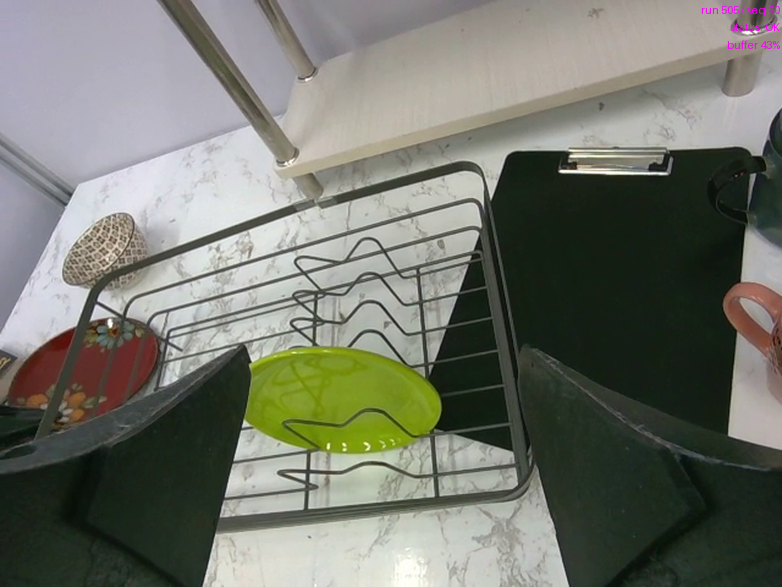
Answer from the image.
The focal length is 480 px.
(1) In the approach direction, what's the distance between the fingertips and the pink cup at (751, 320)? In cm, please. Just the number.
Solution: 10.8
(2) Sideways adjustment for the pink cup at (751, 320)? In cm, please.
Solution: right 24.5
